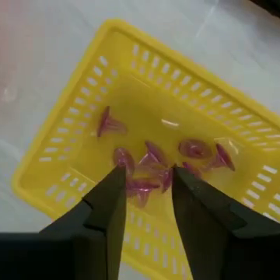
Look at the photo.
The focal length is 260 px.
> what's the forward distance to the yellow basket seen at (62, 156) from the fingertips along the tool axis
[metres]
0.066
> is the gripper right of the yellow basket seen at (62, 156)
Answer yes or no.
yes
